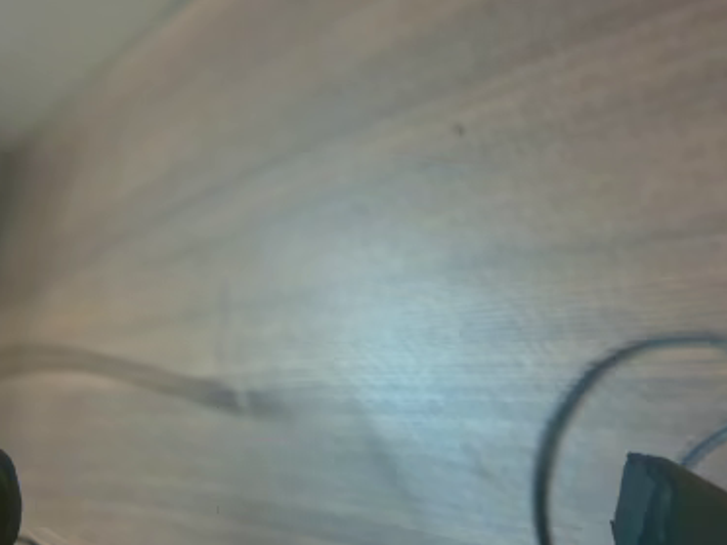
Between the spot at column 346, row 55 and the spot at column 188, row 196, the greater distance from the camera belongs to the spot at column 188, row 196.
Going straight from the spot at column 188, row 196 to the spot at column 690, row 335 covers 39 cm.
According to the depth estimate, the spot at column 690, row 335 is 23 cm from the camera.
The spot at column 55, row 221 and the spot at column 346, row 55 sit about 47 cm from each other.
